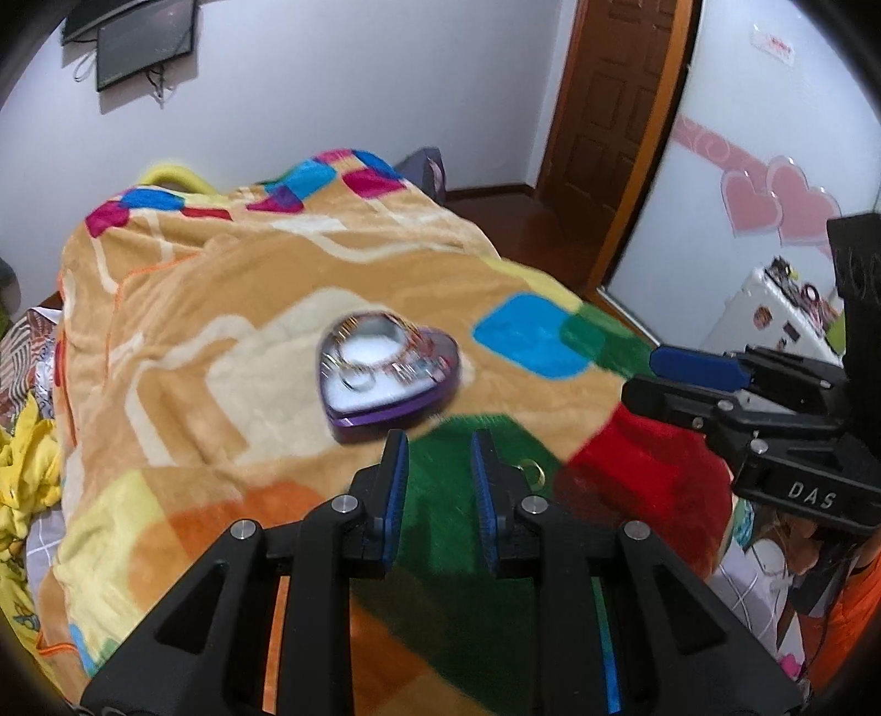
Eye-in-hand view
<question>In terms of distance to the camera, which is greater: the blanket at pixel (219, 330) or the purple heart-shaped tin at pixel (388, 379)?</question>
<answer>blanket</answer>
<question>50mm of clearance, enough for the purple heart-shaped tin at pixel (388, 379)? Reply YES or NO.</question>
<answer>NO</answer>
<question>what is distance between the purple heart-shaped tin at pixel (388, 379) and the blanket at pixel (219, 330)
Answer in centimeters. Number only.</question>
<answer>16.8</answer>
